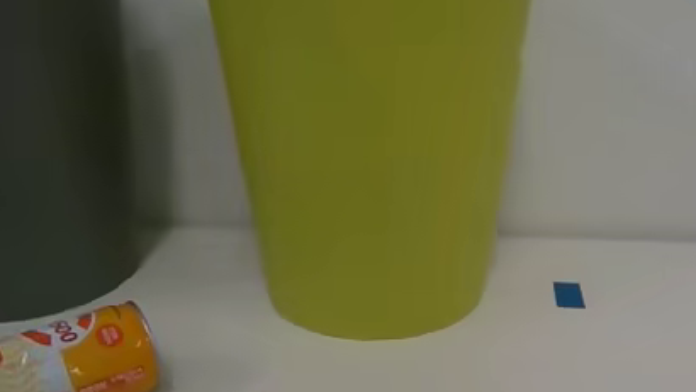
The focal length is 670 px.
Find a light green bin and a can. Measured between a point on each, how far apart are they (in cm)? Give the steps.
Light green bin: pixel (372, 121), depth ≈ 34.9 cm
Can: pixel (50, 377), depth ≈ 32.5 cm
Offset in the image plane ≈ 20.6 cm
Depth offset = 34.9 - 32.5 = 2.4 cm
Total distance = √(offset in the image plane² + depth offset²) = √(20.6² + 2.4²) = 20.7 cm
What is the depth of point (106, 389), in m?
0.34
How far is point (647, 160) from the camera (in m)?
0.53
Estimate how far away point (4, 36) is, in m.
0.37
